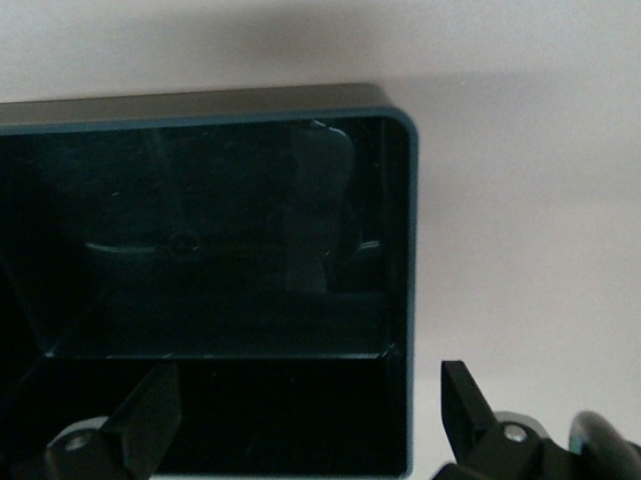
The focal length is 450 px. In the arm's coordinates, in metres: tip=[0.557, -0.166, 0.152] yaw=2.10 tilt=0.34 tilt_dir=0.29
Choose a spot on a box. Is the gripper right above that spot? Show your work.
Box: at (220, 234)
Spot straight below the gripper: (340, 193)
Gap right in the picture ≈ -0.089 m
Gap up in the picture ≈ -0.034 m
Picture right, in the arm's axes = (cos(yaw), sin(yaw)) = (cos(2.10), sin(2.10)) = (-0.505, 0.863)
Picture up, in the arm's axes = (-sin(yaw), cos(yaw)) = (-0.863, -0.505)
Move = gap right × picture right + gap up × picture up = -0.089 × (-0.505, 0.863) + (-0.034) × (-0.863, -0.505) = (0.074, -0.060) m
Goal = tip + move = (0.557, -0.166) + (0.074, -0.060) = (0.631, -0.226) m
Distance to move = √(0.074² + (-0.060)²) = 0.095 m
Lined up (within 0.02 m)? 0.095 ≥ 0.02, so no
